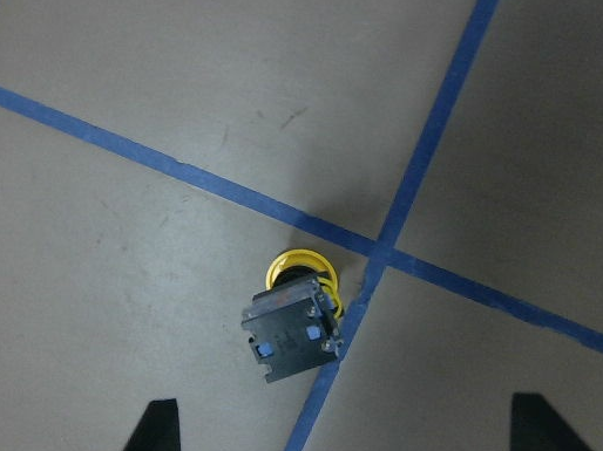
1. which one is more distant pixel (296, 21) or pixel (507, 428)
pixel (507, 428)
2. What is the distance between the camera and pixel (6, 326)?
about 32.0cm
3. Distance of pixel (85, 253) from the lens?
about 30.7cm
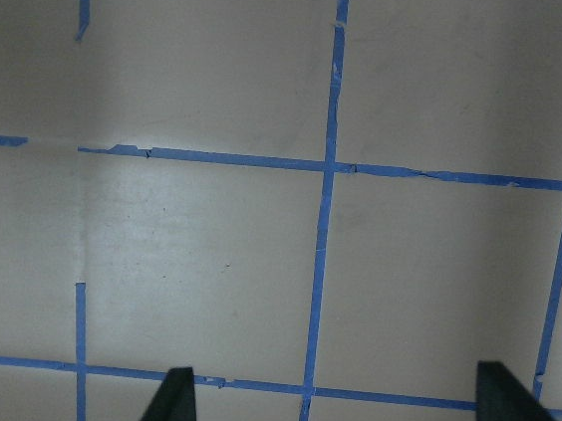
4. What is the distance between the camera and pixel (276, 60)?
about 43.8cm
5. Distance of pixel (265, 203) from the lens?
about 46.3cm
